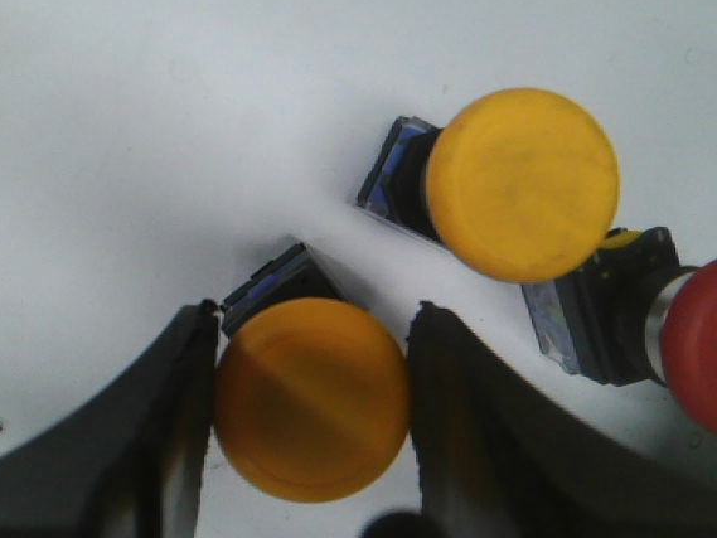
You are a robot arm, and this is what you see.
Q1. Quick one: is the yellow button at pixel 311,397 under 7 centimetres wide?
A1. Yes.

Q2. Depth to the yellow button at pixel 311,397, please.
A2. Roughly 11.6 centimetres.

